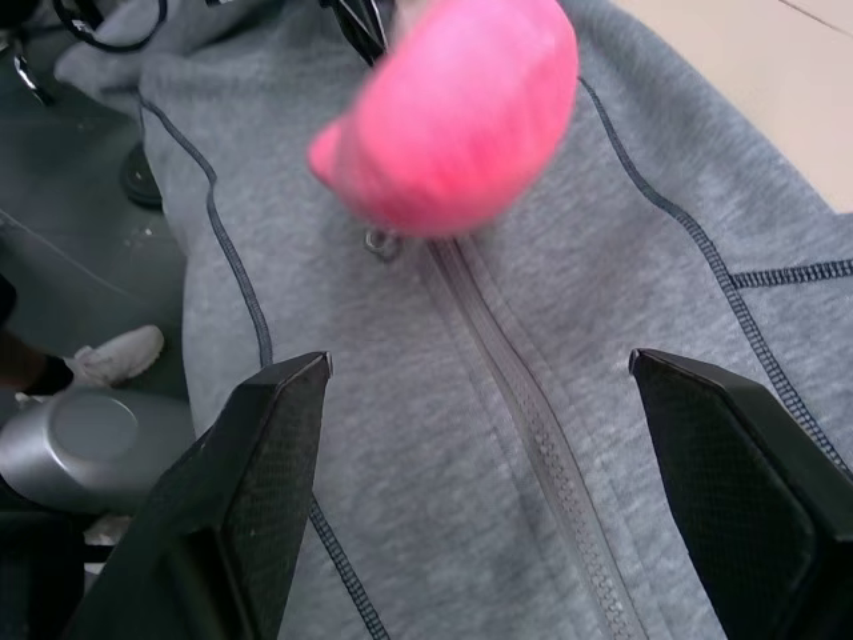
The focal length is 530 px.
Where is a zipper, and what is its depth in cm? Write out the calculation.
Position in the image: (555, 467)
Endpoints: (526, 445), (561, 429)
Size in pixels = √((561 − 526)² + (445 − 429)²) = 38 px
Actual size ≈ 1.3 cm
Depth = focal length × actual size / size in pixels = 530 × 1.3 / 38 = 18.1 cm
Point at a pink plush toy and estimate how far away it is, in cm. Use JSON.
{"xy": [457, 120], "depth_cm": 12.4}
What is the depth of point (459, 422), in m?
0.186
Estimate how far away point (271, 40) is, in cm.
32.2
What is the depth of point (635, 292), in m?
0.201
